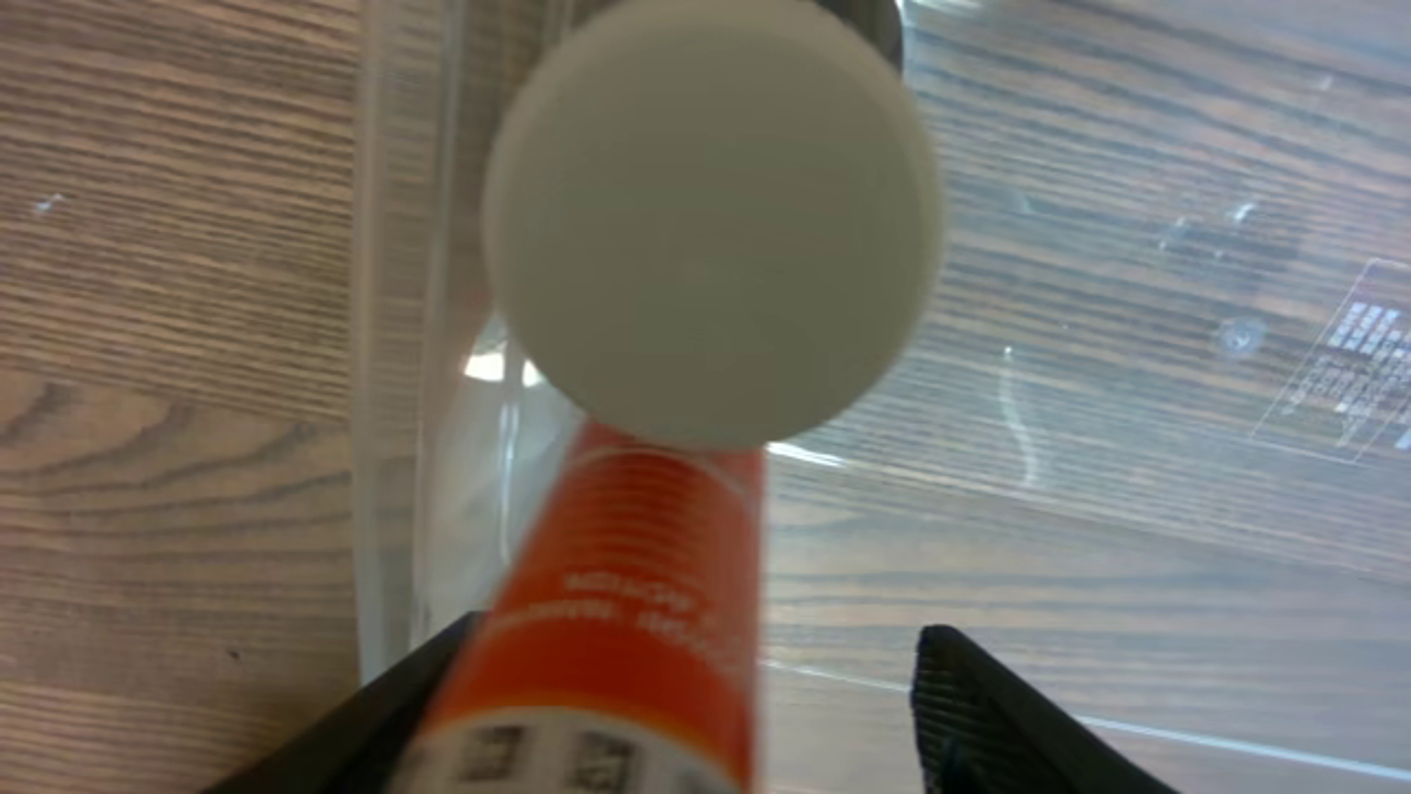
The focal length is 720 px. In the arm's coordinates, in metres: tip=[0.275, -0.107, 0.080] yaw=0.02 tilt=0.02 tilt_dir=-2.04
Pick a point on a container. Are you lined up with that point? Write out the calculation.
Container: pixel (1105, 488)
Going straight down, the gripper lands at: (710, 371)
Error right in the picture ≈ 0.105 m
Error up in the picture ≈ -0.032 m
Picture right, in the arm's axes = (cos(yaw), sin(yaw)) = (cos(0.02), sin(0.02)) = (1.000, 0.020)
Picture up, in the arm's axes = (-sin(yaw), cos(yaw)) = (-0.020, 1.000)
Move = error right × picture right + error up × picture up = 0.105 × (1.000, 0.020) + (-0.032) × (-0.020, 1.000) = (0.106, -0.030) m
Target = tip + move = (0.275, -0.107) + (0.106, -0.030) = (0.381, -0.137) m
Distance to move = √(0.106² + (-0.030)²) = 0.110 m
Lined up (within 0.02 m)? 0.110 ≥ 0.02, so no
